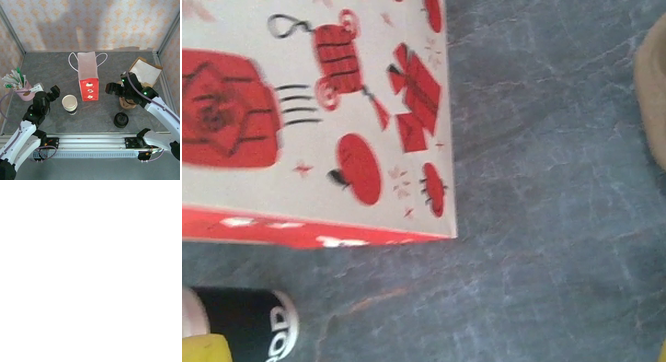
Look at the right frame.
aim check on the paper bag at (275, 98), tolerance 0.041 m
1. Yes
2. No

2

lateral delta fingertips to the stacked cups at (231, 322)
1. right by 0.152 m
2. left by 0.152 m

2

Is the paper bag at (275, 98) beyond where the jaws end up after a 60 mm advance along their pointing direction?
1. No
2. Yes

2

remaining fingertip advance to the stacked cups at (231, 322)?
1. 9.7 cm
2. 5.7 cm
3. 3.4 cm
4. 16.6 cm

4

